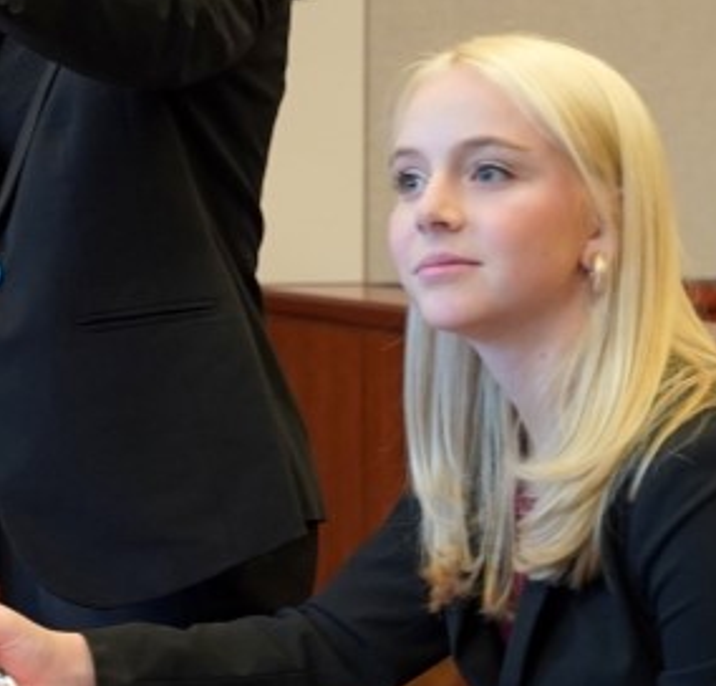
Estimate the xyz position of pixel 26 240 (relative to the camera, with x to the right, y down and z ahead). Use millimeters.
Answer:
(-330, -102, 2407)

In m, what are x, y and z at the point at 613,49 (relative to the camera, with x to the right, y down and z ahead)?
(0.69, -0.79, 6.44)

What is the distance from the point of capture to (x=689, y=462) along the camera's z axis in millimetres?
2058

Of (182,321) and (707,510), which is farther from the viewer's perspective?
(182,321)

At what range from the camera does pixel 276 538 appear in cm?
239

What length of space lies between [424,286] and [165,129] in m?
0.34

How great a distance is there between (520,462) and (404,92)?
419mm

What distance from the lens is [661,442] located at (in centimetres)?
208

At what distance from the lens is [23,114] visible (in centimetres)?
249

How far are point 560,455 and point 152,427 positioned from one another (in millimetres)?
456

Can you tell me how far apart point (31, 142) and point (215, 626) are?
0.56 meters

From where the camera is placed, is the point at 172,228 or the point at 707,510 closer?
the point at 707,510

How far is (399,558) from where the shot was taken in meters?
2.29

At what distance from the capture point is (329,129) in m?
6.20

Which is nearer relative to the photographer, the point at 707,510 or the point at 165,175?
the point at 707,510

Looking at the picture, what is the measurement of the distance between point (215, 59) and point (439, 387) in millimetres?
383

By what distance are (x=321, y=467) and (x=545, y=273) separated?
2.99 meters

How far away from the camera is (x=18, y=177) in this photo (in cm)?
243

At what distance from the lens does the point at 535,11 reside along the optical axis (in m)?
6.36

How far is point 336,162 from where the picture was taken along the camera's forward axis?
6.21 m

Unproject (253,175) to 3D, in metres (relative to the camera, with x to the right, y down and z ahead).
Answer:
(-0.11, -0.18, 2.52)
